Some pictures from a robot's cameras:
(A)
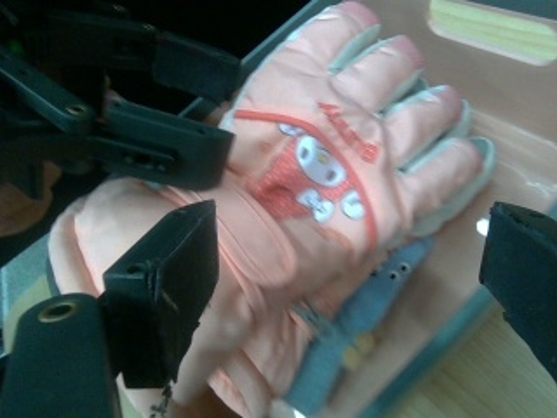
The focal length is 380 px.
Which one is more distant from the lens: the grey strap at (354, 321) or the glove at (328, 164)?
the grey strap

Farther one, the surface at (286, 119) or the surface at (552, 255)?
the surface at (286, 119)

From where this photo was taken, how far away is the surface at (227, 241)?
13.4 cm

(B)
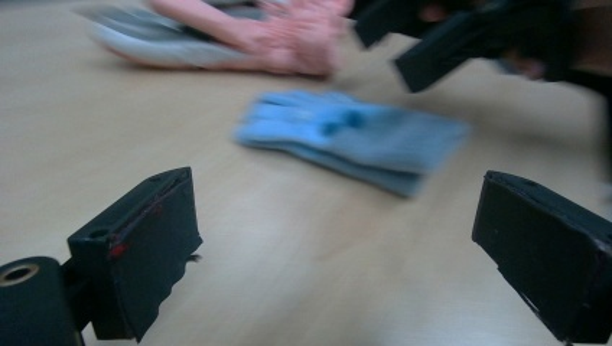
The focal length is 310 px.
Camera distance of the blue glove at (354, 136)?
19.2 cm

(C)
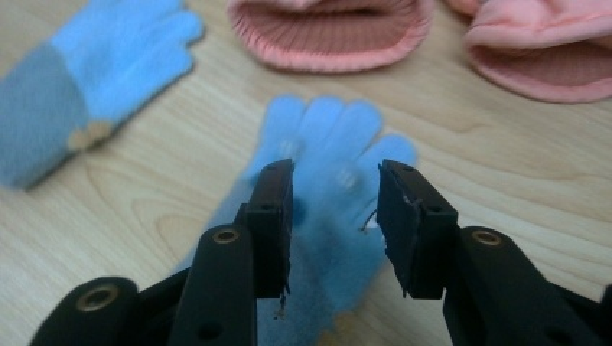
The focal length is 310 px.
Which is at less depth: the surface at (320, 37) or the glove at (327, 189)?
the glove at (327, 189)

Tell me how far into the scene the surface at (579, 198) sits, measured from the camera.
14.8 cm

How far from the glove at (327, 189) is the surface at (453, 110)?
9.5 cm

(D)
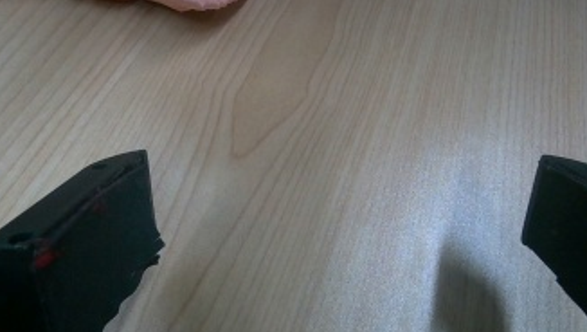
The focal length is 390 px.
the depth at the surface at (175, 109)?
13.1 cm

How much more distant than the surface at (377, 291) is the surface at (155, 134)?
2.3 cm

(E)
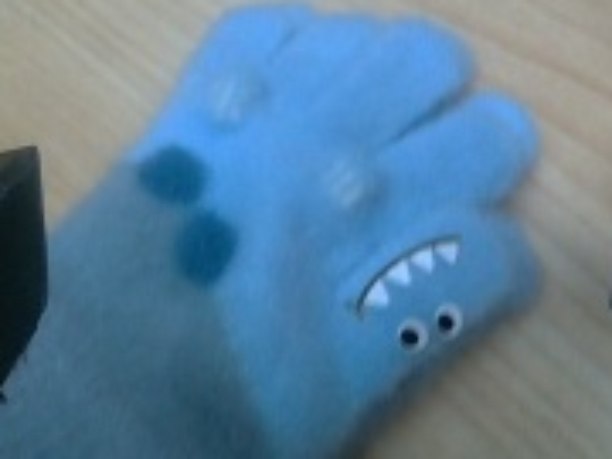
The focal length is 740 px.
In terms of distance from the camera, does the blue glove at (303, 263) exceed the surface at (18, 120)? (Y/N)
N

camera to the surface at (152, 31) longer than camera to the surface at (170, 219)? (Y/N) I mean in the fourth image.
Y

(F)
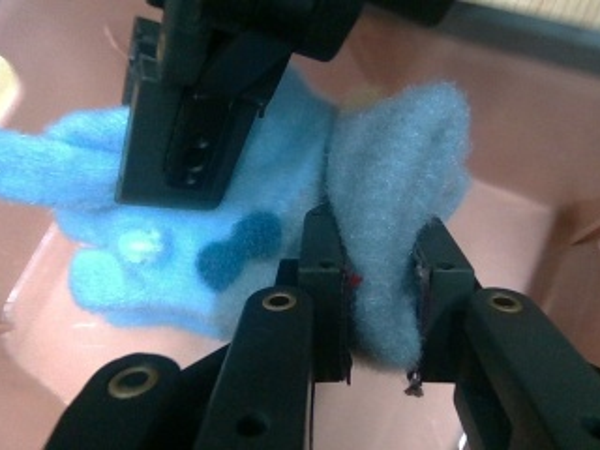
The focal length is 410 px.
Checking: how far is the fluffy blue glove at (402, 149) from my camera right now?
8.4 cm

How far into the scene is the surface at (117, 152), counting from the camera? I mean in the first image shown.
12.4 cm

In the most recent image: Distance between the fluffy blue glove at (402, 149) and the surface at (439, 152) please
0.9 cm

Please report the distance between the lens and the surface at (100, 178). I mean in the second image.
17.2 cm

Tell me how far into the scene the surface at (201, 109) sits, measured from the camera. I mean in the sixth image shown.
7.2 cm

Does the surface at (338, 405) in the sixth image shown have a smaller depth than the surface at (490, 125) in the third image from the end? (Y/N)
N

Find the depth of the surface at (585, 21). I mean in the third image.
13.3 cm

